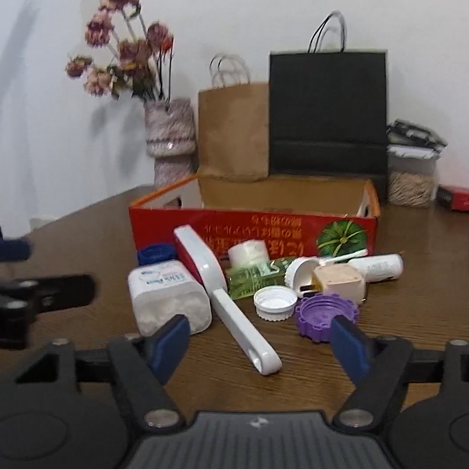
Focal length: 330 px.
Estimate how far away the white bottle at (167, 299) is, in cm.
29.0
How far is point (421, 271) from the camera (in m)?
0.377
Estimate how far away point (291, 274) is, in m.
0.325
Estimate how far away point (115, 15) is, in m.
0.772
